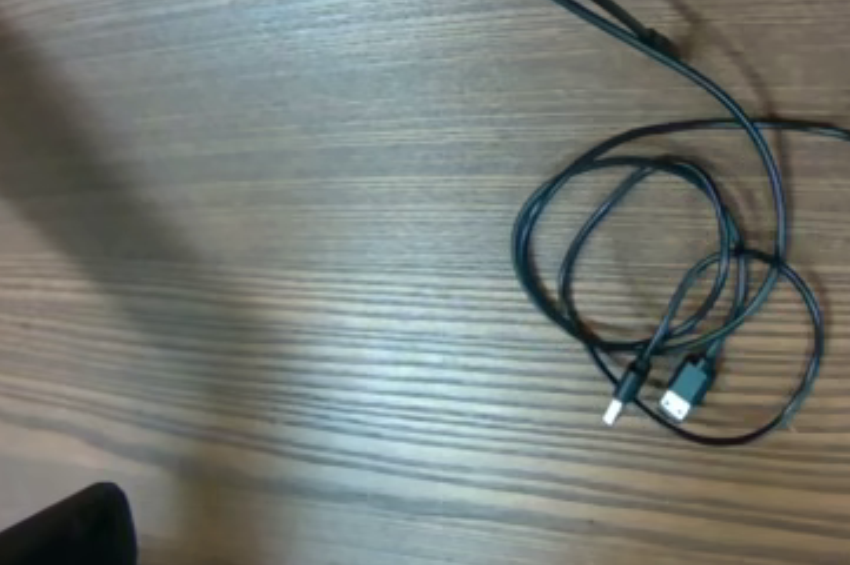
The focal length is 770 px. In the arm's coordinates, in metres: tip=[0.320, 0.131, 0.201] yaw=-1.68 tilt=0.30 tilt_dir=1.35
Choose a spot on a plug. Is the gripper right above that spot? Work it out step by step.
Plug: pixel (693, 377)
Spot straight below the gripper: (681, 135)
Error right in the picture: about 0.013 m
Error up in the picture: about -0.103 m
Picture right, in the arm's axes = (cos(yaw), sin(yaw)) = (cos(-1.68), sin(-1.68)) = (-0.109, -0.994)
Picture up, in the arm's axes = (-sin(yaw), cos(yaw)) = (0.994, -0.109)
Move = error right * picture right + error up * picture up = 0.013 * (-0.109, -0.994) + (-0.103) * (0.994, -0.109) = (-0.104, -0.002) m
Target = tip + move = (0.320, 0.131) + (-0.104, -0.002) = (0.216, 0.129) m
Distance to move = sqrt((-0.104)^2 + (-0.002)^2) = 0.104 m
Lined up (within 0.02 m)? 0.104 >= 0.02, so no
